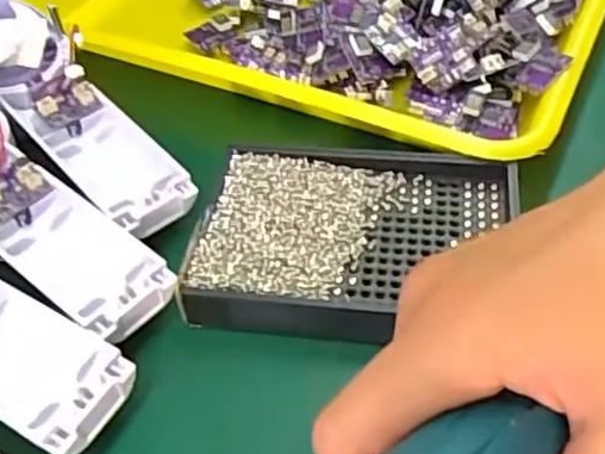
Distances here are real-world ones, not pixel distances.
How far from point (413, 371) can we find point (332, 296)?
0.115m

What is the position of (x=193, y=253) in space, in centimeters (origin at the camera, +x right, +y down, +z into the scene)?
(-4.6, 1.1, 29.6)

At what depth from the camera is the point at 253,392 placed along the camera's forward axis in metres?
0.286

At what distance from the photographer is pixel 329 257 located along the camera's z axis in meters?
0.297

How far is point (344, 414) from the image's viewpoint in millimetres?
179

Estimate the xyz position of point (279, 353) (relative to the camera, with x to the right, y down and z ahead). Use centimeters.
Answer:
(-1.0, 5.2, 28.9)

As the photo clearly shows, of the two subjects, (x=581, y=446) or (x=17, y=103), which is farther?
(x=17, y=103)

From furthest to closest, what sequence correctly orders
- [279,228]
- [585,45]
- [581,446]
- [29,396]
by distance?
[585,45] → [279,228] → [29,396] → [581,446]

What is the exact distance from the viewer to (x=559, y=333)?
0.549ft

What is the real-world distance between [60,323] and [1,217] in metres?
0.070

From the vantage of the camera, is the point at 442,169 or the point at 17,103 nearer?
the point at 442,169

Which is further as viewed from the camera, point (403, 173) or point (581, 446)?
point (403, 173)

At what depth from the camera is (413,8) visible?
15.40 inches

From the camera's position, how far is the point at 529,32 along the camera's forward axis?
1.223 feet

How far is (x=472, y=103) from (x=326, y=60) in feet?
0.280

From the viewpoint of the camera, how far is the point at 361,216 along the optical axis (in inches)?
12.29

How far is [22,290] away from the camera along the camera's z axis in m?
0.280

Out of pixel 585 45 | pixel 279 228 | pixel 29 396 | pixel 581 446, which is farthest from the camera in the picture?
pixel 585 45

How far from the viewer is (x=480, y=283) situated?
182 millimetres

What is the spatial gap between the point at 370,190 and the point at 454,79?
85 millimetres

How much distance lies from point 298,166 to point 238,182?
3.0 centimetres

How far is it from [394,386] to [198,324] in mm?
140

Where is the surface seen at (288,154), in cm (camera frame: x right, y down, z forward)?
(-0.7, -3.5, 33.1)
